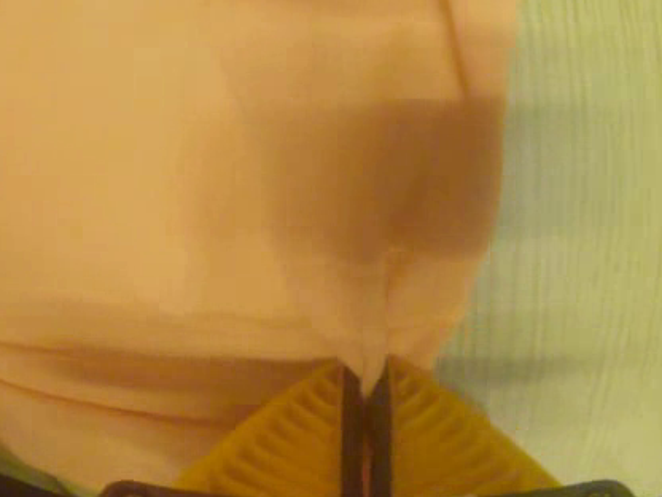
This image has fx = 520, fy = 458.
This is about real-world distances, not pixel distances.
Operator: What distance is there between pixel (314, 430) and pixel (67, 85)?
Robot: About 4.6in, straight-line.
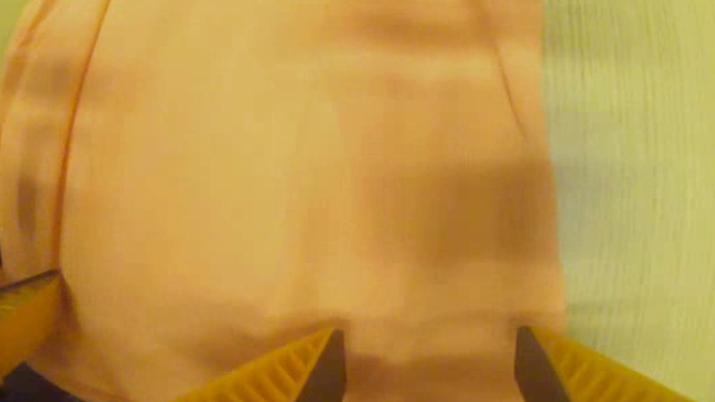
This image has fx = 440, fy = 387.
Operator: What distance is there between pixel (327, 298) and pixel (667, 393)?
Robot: About 4.5in, straight-line.
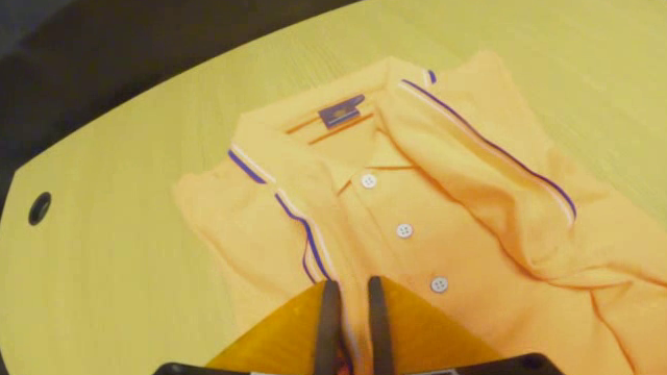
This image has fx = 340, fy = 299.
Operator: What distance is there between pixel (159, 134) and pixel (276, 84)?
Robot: About 5.4in, straight-line.
